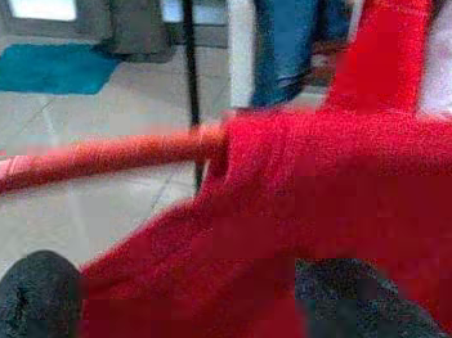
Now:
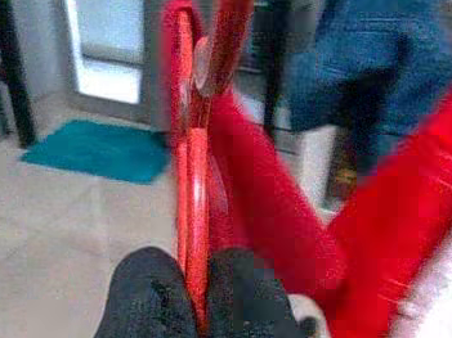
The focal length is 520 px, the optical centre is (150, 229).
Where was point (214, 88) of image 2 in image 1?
on the gripper
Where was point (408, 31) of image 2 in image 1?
out of view
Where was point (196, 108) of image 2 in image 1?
on the gripper
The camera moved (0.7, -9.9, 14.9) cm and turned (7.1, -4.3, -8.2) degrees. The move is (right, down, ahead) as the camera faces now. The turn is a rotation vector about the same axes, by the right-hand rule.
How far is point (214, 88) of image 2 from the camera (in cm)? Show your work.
In image 1: it moves with the camera, so can't triangulate
Estimated depth ~ 8.3 cm
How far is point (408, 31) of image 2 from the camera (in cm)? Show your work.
In image 1: out of view, so can't triangulate
Estimated depth ~ 39.8 cm
